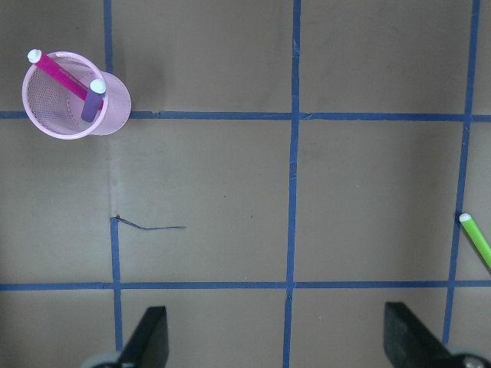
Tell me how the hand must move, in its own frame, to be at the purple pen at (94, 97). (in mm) It's 170 mm left, 123 mm up and 222 mm forward.
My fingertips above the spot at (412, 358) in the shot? Yes.
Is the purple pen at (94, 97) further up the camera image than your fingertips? Yes.
